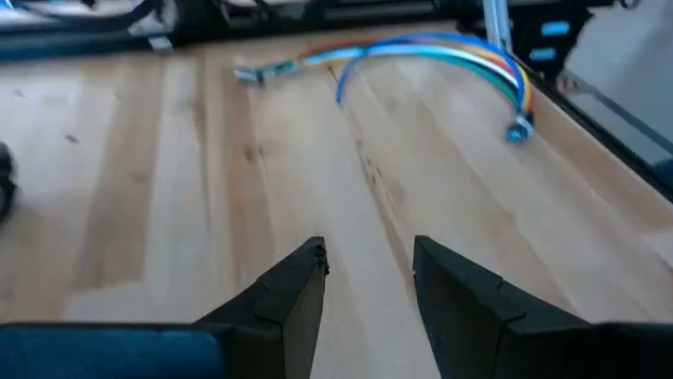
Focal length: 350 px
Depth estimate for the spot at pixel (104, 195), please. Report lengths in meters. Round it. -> The camera is 0.27 meters from the spot at pixel (104, 195).
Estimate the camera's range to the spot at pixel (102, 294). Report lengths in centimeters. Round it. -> 22 centimeters.
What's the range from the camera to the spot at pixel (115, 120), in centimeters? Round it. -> The depth is 34 centimeters.
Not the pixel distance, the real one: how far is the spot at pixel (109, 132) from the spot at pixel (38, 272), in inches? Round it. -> I'd say 6 inches.
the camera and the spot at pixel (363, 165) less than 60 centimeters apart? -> Yes
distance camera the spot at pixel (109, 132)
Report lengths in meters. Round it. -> Its depth is about 0.33 meters.
